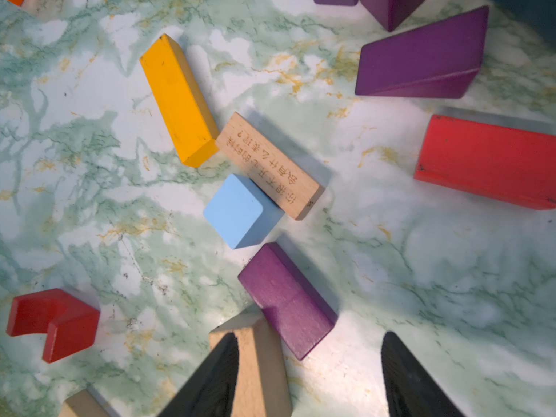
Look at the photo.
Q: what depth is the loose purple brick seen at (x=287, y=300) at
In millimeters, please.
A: Estimated at 143 mm.
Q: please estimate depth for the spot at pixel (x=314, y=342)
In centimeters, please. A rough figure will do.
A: It's about 14 cm away.
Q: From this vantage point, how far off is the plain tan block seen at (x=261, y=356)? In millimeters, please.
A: Somewhere near 138 mm.
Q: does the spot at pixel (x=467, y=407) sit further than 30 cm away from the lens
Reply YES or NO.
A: NO
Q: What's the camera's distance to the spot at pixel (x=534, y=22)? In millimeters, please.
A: I'd say 103 mm.
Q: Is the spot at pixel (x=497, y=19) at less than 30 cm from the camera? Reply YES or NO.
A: YES
